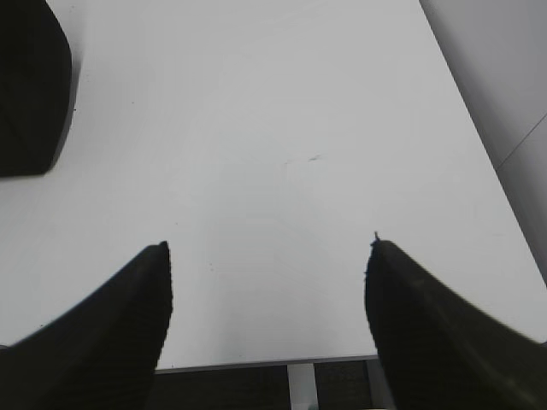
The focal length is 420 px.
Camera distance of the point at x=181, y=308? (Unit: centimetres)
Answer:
31.3 cm
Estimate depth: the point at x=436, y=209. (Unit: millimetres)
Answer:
372 mm
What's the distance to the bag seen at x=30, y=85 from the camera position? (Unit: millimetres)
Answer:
339 mm
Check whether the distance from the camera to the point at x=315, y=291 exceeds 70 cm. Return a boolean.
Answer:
false
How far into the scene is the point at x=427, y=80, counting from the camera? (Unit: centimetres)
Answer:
45.8 cm
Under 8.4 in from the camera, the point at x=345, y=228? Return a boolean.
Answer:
false
